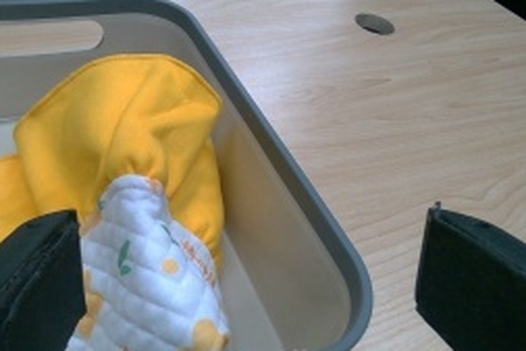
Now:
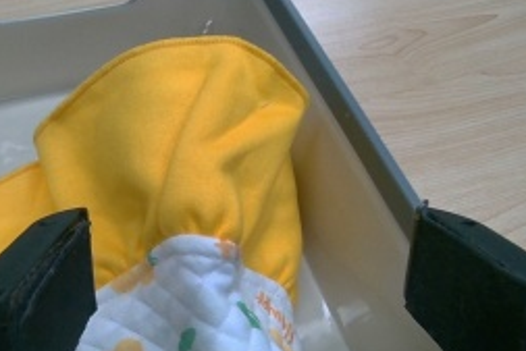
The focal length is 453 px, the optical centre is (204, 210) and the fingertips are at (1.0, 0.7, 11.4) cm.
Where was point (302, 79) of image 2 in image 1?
[219, 93]
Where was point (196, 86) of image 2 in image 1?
[138, 83]
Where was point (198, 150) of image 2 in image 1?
[136, 121]
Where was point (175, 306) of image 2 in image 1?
[116, 231]
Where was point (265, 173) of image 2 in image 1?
[187, 146]
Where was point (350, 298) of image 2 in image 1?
[266, 272]
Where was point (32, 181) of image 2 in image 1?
[9, 168]
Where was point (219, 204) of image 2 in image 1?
[149, 153]
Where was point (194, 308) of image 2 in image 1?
[129, 226]
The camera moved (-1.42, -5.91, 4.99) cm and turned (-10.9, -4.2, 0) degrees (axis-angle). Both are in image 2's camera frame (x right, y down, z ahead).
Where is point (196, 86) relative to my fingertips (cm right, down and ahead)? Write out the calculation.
Same point in image 1: (138, 83)
Lens distortion: small
Corrected for the turn = (138, 83) rotated by (10.9, 4.2, 0) degrees = (168, -15)
Shift in y = -15 − 86 = -101 px
Pixels from centre = -15 − 210 = -225 px
Depth = (focal length × move down − pixels from centre × move ahead) ÷ shift = (453 × (-5.91) − (-225) × 4.99) ÷ (-101) = (-2677.23 − (-1122.75)) ÷ (-101) = -1554.48 ÷ (-101) = 15.4 cm
Right of the camera = (x − centre x) × depth ÷ focal length = (196 − 204) × 15.4 ÷ 453 = -0.3 cm
Down from the camera = (y − centre y) × depth ÷ focal length = (86 − 210) × 15.4 ÷ 453 = -4.2 cm
Offset = (right, down, depth) − fingertips = (-0.3, -4.2, 15.4) − (1.0, 0.7, 11.4) = (-1.3, -4.9, 4.0) cm
Between the fingers? no
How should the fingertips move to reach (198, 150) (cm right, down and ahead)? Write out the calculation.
Same point in image 1: (136, 121)
Lens distortion: small
Corrected for the turn = (136, 121) rotated by (10.9, 4.2, 0) degrees = (167, 28)
Shift in y = 28 − 150 = -122 px
Pixels from centre = 28 − 210 = -182 px
Depth = (focal length × move down − pixels from centre × move ahead) ÷ shift = (453 × (-5.91) − (-182) × 4.99) ÷ (-122) = (-2677.23 − (-908.18)) ÷ (-122) = -1769.05 ÷ (-122) = 14.5 cm
Right of the camera = (x − centre x) × depth ÷ focal length = (198 − 204) × 14.5 ÷ 453 = -0.2 cm
Down from the camera = (y − centre y) × depth ÷ focal length = (150 − 210) × 14.5 ÷ 453 = -1.9 cm
Offset = (right, down, depth) − fingertips = (-0.2, -1.9, 14.5) − (1.0, 0.7, 11.4) = (-1.2, -2.6, 3.1) cm
Between the fingers? no
